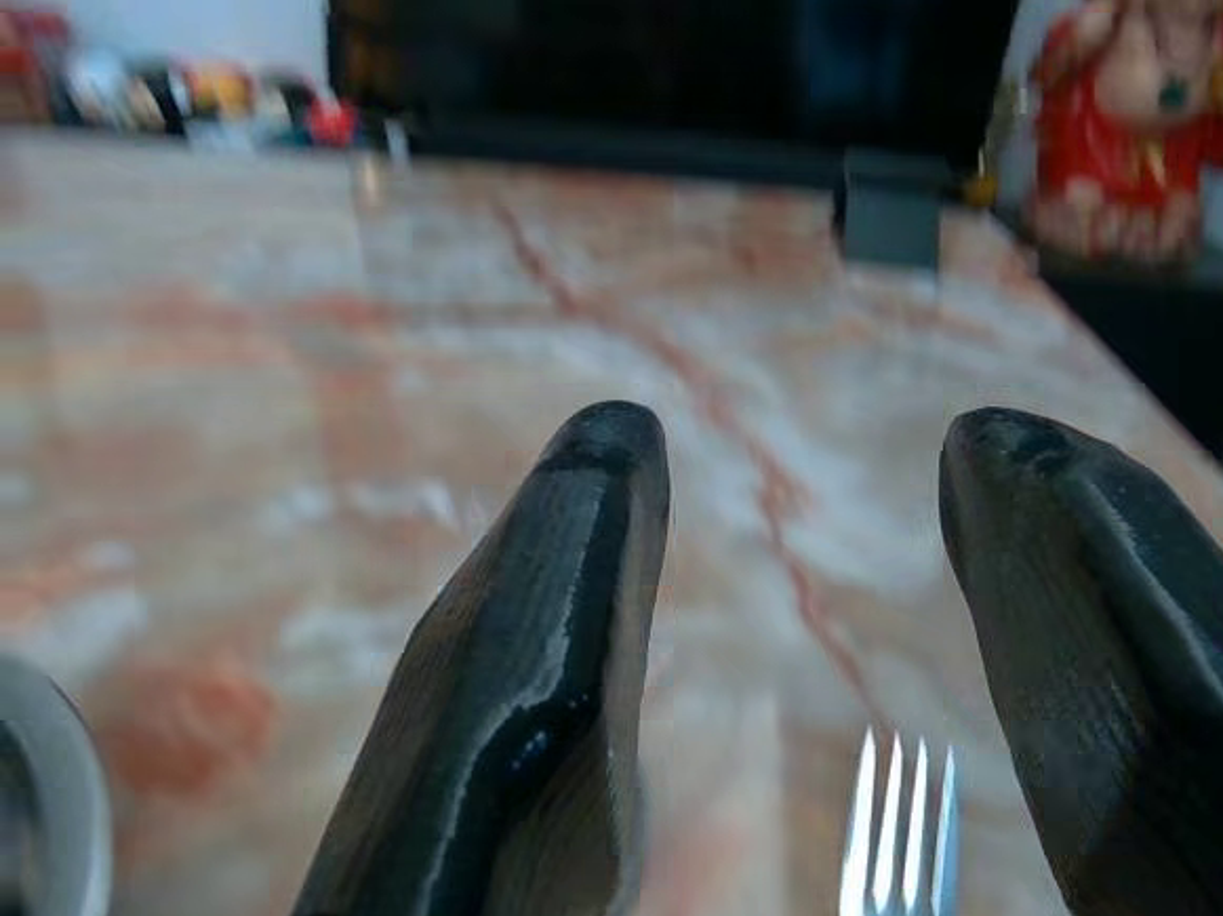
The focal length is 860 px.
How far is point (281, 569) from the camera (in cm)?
25.1
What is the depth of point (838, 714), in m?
0.217
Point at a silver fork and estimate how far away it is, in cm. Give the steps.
Pixel: (899, 864)
Edge pixels: (844, 858), (954, 863)
Apparent size = sqrt((954 - 844)^2 + (863 - 858)^2) = 110 px
Physical size: about 2.3 cm
Distance from the camera = focal length * physical size / apparent size = 860 * 2.3 / 110 = 18.0 cm
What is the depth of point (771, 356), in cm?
41.5
